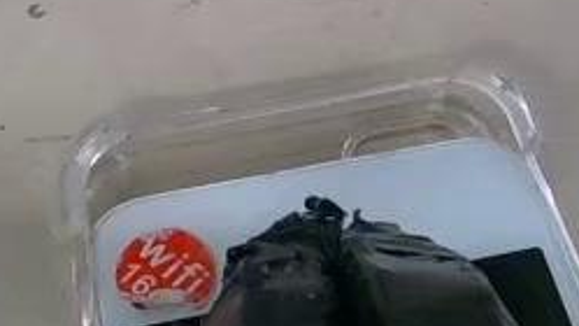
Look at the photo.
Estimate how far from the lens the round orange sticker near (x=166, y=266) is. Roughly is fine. 10 centimeters.
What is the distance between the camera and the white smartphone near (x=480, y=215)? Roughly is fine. 11 centimeters.
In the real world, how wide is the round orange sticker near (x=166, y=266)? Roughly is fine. 1 centimeter.
